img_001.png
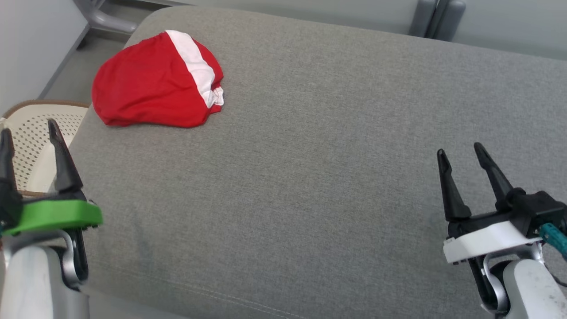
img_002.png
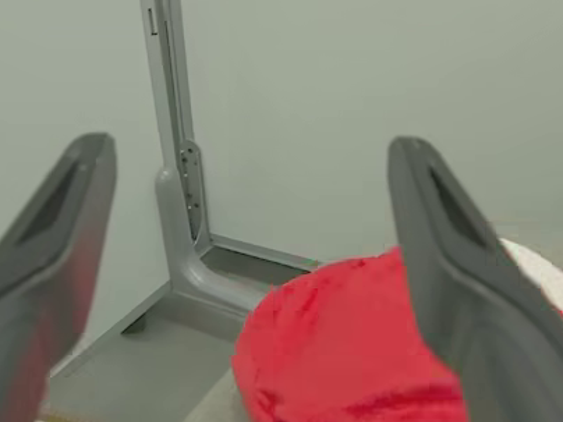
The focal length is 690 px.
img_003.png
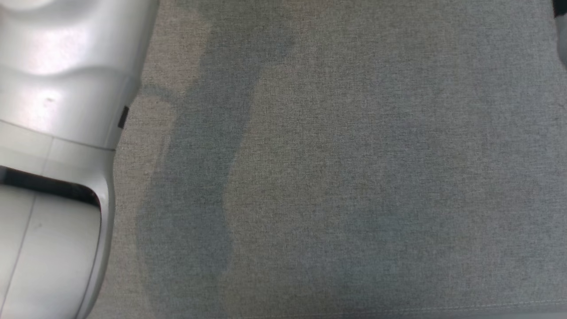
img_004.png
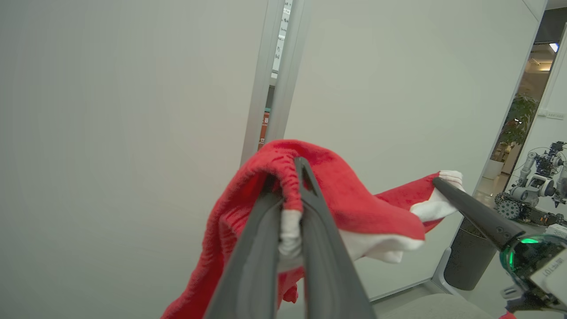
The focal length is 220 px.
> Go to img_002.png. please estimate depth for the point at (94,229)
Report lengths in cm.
9.1 centimeters
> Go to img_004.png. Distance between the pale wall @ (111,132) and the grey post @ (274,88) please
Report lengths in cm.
28.3 centimeters
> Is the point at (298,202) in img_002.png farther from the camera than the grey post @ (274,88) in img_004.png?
yes
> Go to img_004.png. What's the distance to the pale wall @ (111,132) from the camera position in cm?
32.9 centimeters
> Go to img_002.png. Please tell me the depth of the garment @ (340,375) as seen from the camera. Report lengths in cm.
33.1 centimeters
